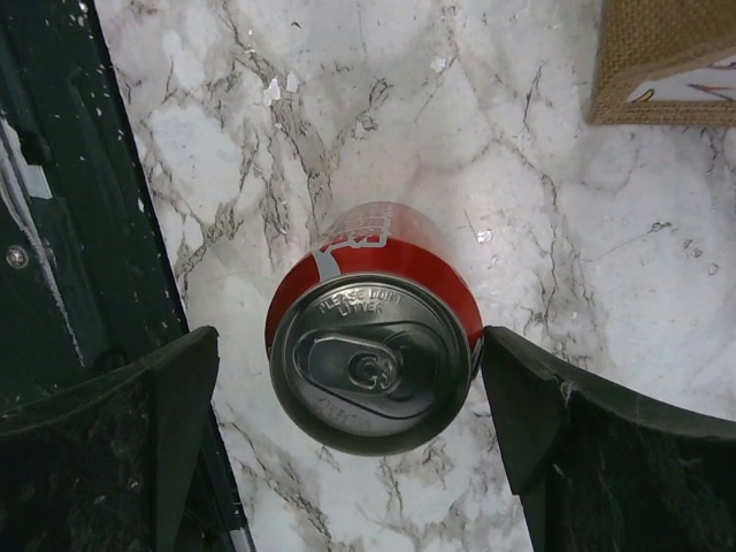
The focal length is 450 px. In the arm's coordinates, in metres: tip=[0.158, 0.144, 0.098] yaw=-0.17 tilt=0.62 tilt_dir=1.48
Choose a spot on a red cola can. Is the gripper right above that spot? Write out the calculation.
Red cola can: at (374, 328)
Spot straight below the gripper: (349, 333)
Error right in the picture ≈ 0.009 m
Error up in the picture ≈ 0.014 m
Picture right, in the arm's axes = (cos(yaw), sin(yaw)) = (cos(-0.17), sin(-0.17)) = (0.986, -0.169)
Picture up, in the arm's axes = (-sin(yaw), cos(yaw)) = (0.169, 0.986)
Move = error right × picture right + error up × picture up = 0.009 × (0.986, -0.169) + 0.014 × (0.169, 0.986) = (0.011, 0.012) m
Target = tip + move = (0.158, 0.144) + (0.011, 0.012) = (0.169, 0.156) m
Distance to move = √(0.011² + 0.012²) = 0.016 m
Lined up (within 0.02 m)? 0.016 < 0.02, so yes
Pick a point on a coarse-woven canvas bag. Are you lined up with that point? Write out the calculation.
Coarse-woven canvas bag: at (665, 71)
Spot straight below the gripper: (349, 333)
Error right in the picture ≈ 0.103 m
Error up in the picture ≈ 0.084 m
Picture right, in the arm's axes = (cos(yaw), sin(yaw)) = (cos(-0.17), sin(-0.17)) = (0.986, -0.169)
Picture up, in the arm's axes = (-sin(yaw), cos(yaw)) = (0.169, 0.986)
Move = error right × picture right + error up × picture up = 0.103 × (0.986, -0.169) + 0.084 × (0.169, 0.986) = (0.116, 0.065) m
Target = tip + move = (0.158, 0.144) + (0.116, 0.065) = (0.274, 0.209) m
Distance to move = √(0.116² + 0.065²) = 0.133 m
Lined up (within 0.02 m)? 0.133 ≥ 0.02, so no
